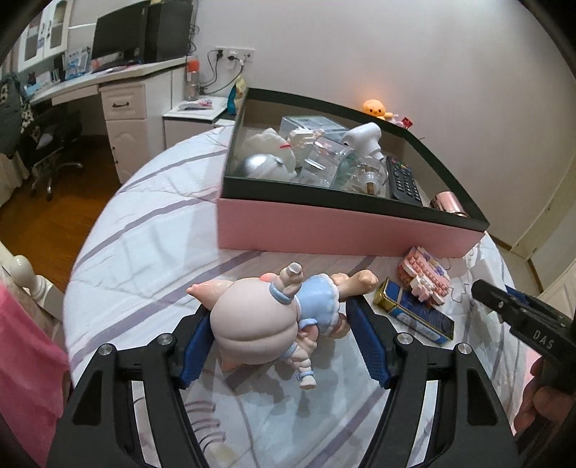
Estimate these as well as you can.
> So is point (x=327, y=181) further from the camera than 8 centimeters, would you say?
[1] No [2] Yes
[2] Yes
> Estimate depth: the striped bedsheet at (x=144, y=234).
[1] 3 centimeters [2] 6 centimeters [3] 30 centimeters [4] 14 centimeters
[4] 14 centimeters
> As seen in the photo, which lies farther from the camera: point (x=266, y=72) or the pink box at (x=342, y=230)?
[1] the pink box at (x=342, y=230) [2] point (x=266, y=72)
[2] point (x=266, y=72)
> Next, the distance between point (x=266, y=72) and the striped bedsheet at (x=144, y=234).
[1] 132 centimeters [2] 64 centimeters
[1] 132 centimeters
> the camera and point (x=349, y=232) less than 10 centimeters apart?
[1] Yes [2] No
[2] No
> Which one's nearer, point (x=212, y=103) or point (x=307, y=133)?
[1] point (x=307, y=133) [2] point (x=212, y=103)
[1] point (x=307, y=133)
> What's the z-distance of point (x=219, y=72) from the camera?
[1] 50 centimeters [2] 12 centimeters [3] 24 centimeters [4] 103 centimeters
[4] 103 centimeters
